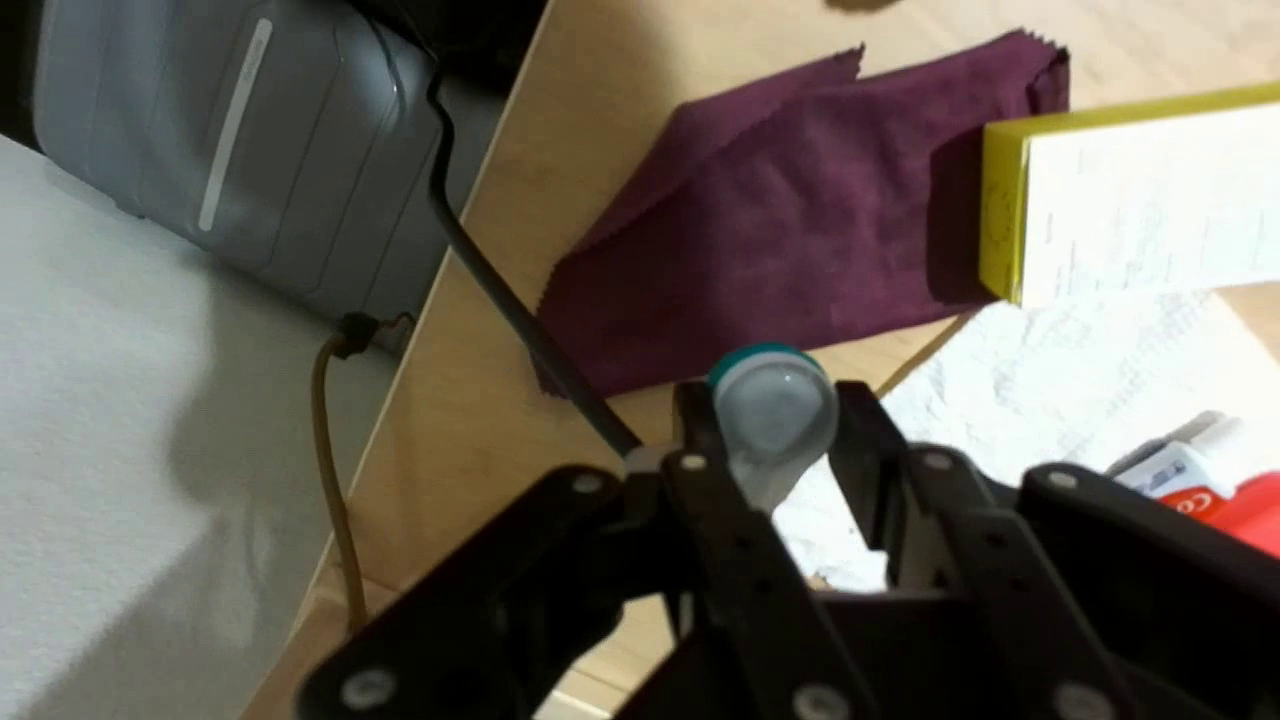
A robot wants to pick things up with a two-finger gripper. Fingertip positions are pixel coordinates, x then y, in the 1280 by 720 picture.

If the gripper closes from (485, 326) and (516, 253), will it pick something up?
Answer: Yes

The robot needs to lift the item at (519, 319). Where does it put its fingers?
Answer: [[548, 291], [584, 424]]

